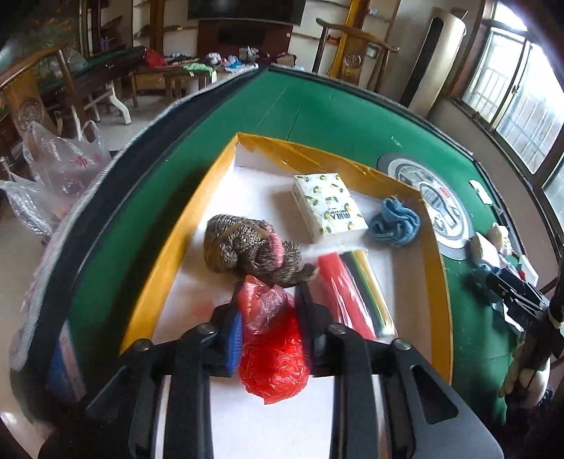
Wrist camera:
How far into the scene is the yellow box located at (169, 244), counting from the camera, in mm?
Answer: About 137mm.
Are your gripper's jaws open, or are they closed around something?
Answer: Closed around something
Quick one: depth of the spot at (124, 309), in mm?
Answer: About 134mm.
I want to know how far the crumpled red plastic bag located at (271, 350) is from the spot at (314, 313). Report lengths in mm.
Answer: About 32mm.
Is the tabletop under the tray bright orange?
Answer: No, it's green.
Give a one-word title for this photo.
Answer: Grasping
